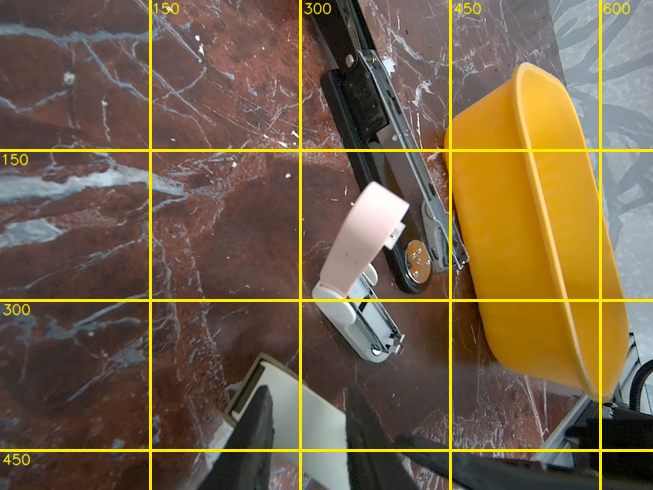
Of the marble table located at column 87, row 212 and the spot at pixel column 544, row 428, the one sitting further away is the spot at pixel column 544, row 428.
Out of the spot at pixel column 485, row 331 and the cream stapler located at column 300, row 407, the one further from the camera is the spot at pixel column 485, row 331.
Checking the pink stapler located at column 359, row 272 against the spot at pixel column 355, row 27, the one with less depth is the pink stapler located at column 359, row 272.
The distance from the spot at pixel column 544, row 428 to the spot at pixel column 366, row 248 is 13 inches.
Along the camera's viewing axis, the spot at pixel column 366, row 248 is 4 inches out.
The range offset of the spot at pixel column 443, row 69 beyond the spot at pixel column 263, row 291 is 6 inches.
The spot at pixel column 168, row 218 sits 5 inches from the camera.
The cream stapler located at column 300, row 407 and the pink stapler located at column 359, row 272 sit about 2 inches from each other.
